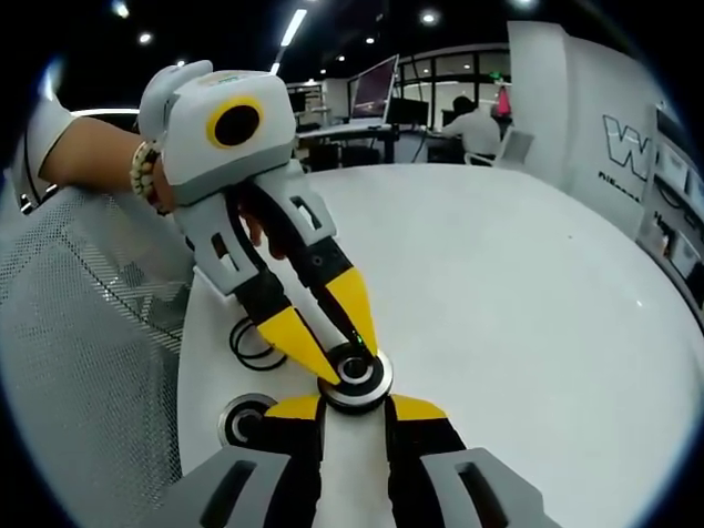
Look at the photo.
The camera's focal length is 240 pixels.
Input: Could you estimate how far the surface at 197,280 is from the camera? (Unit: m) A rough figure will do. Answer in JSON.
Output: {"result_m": 0.22}
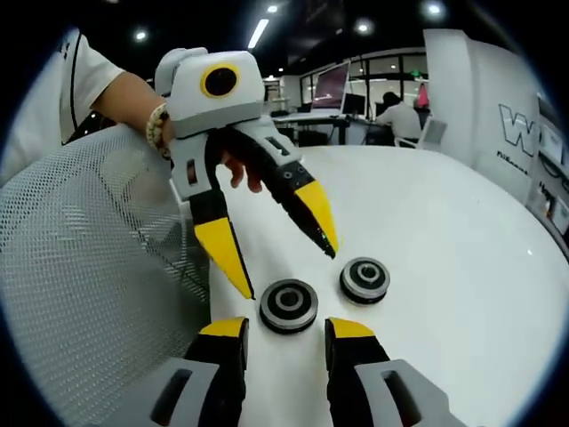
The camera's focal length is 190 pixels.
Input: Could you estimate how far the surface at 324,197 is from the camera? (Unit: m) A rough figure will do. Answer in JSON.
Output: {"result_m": 0.12}
